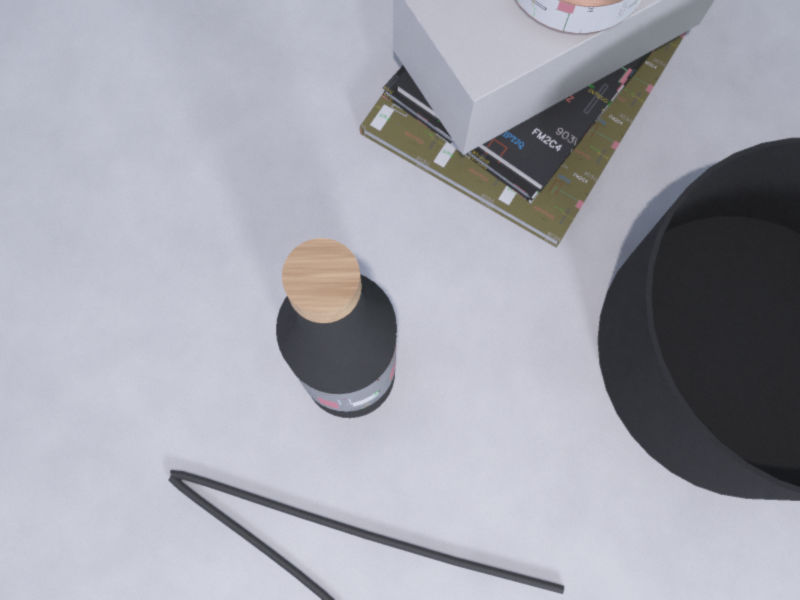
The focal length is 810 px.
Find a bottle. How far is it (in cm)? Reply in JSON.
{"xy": [336, 329], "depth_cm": 33.6}
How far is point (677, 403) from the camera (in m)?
0.418
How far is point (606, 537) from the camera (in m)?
0.508
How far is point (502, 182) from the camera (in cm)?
55.4
